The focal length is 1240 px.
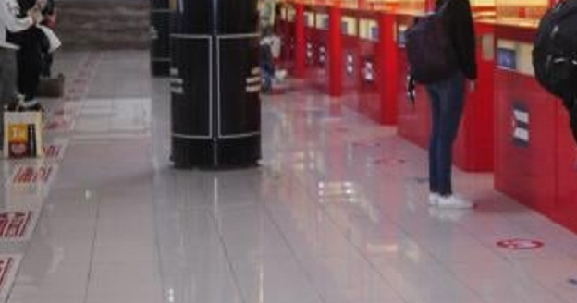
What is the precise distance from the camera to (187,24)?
30.0 feet

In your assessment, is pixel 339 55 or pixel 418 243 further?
pixel 339 55

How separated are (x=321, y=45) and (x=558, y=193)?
929 cm

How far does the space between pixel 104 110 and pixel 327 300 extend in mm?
9171

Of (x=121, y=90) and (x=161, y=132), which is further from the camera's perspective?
(x=121, y=90)

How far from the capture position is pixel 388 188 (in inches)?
328

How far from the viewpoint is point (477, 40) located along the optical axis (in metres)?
8.85

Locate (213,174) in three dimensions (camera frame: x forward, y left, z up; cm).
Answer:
(911, 55, -16)

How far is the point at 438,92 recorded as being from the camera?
7453 millimetres

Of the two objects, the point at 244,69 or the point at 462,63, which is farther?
the point at 244,69

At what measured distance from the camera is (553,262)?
610cm

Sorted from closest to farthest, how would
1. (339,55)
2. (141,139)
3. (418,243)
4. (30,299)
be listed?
(30,299) < (418,243) < (141,139) < (339,55)

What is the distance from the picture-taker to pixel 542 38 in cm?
463

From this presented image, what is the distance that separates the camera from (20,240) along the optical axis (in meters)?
6.95

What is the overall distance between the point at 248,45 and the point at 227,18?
28cm

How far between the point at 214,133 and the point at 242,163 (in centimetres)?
33

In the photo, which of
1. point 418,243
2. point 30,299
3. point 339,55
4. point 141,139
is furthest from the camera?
point 339,55

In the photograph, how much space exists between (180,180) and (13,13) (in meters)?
3.02

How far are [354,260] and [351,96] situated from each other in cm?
745

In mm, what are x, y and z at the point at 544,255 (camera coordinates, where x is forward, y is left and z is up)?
(6267, -1298, -529)

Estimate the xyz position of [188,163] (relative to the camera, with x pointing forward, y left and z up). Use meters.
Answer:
(9.33, 0.75, -0.09)

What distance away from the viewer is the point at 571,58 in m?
4.49

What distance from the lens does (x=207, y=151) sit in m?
9.26
